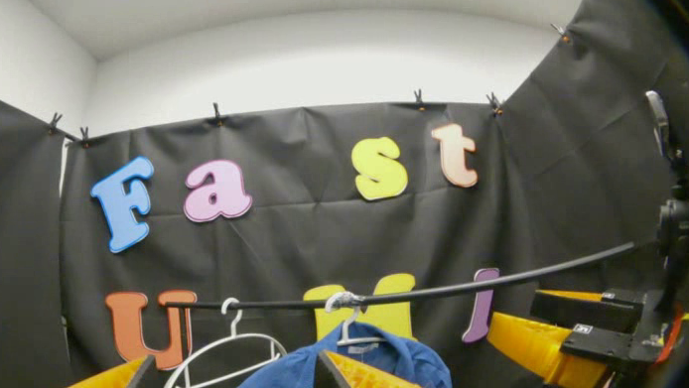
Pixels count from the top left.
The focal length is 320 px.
The picture puts the spot at (126, 181) at a depth of 858 millimeters.
The range from the camera to the spot at (190, 101) is 1699 millimeters.
The spot at (172, 8) and the spot at (372, 300) differ in depth, and the closer of them is the spot at (372, 300).
From the look of it, the spot at (187, 301) is 758 millimeters from the camera.
Of the spot at (237, 33) and the spot at (382, 211), the camera is closer to the spot at (382, 211).
